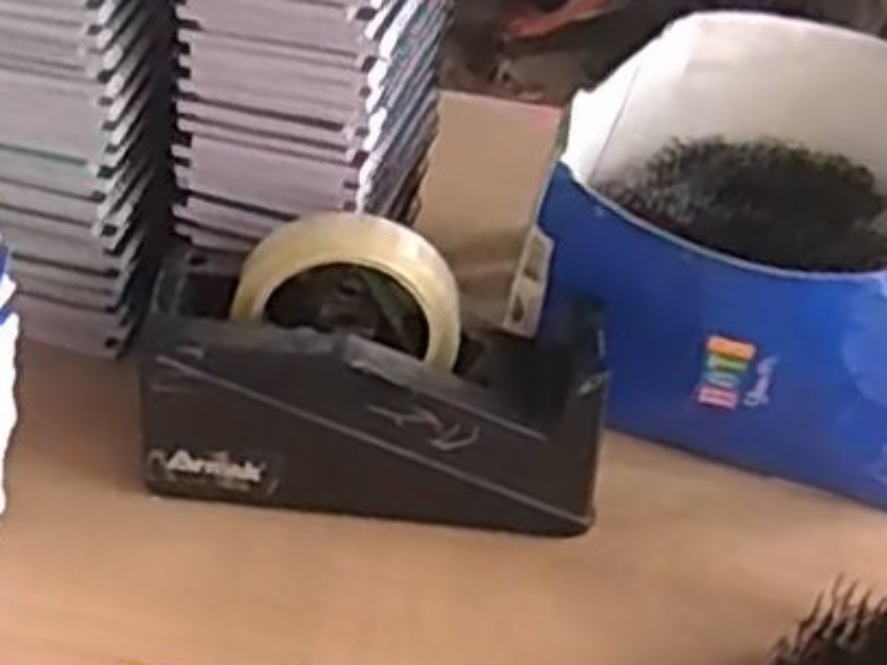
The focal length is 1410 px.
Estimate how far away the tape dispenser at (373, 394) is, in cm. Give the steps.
Opposite edges: (139, 342), (606, 391)
Actual span ≈ 21.2 cm
Apparent span = √((606 - 139)² + (391 - 342)²) = 470 px
Distance from the camera = focal length × actual span / apparent span = 1410 × 21.2 / 470 = 63.6 cm
